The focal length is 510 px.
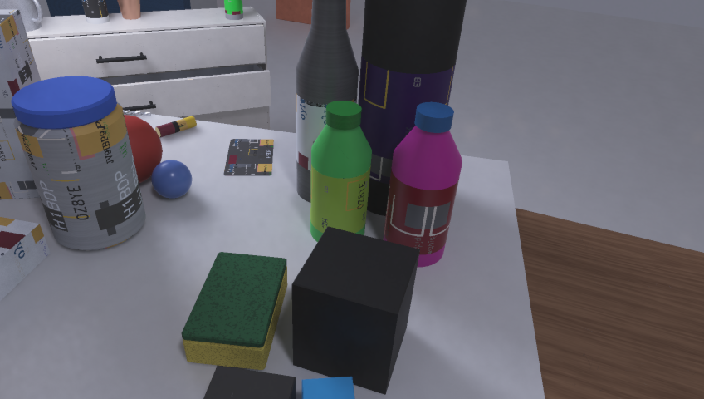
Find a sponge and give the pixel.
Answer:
(237, 312)

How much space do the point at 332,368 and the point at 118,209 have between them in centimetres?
23.9

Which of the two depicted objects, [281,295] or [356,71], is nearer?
[281,295]

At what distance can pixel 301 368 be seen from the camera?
37.1 centimetres

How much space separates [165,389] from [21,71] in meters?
0.33

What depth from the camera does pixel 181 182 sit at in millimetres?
514

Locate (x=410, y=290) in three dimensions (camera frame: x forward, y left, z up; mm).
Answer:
(360, -41, -64)

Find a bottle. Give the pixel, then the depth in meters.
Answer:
[424, 184], 0.416 meters

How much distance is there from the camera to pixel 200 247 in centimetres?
47.3

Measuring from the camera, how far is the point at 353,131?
1.411ft

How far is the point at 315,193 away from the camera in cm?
46.1

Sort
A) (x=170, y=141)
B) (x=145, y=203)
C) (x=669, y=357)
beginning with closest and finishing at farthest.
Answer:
(x=669, y=357)
(x=145, y=203)
(x=170, y=141)

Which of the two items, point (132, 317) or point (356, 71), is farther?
point (356, 71)

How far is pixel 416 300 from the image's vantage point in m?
0.43

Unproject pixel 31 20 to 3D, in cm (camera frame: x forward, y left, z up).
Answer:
(128.4, 80.8, 45.2)

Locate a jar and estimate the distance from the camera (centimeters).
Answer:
[80, 160], 40.6 centimeters

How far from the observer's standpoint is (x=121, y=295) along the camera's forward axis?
41.9 cm

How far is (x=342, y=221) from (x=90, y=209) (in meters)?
0.22

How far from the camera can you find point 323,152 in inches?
17.08

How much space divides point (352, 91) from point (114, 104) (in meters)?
0.21

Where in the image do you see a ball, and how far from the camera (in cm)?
(171, 179), 50.9 cm
